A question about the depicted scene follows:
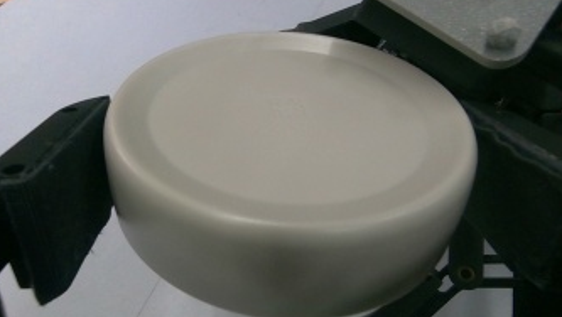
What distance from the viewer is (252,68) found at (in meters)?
0.09

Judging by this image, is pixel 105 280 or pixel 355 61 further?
pixel 105 280

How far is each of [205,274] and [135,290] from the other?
179 mm

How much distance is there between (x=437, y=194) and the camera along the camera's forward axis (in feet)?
0.22

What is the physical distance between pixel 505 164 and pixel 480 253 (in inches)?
2.46

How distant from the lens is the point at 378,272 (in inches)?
2.56

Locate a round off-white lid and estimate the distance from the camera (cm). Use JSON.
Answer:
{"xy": [289, 159], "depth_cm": 7.1}

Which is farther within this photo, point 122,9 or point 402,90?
point 122,9

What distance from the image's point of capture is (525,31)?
0.09 meters

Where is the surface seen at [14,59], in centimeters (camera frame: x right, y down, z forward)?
(-24.5, -9.1, 31.5)

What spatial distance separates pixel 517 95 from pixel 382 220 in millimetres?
94

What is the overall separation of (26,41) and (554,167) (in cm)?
40.8

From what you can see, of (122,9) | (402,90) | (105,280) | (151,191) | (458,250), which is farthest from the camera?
(122,9)

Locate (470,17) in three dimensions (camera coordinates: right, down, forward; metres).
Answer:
(0.047, -0.035, 0.093)

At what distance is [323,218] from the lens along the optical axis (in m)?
0.06

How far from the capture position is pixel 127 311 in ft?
0.69

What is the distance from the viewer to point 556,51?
0.327ft

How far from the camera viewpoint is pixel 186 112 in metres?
0.08
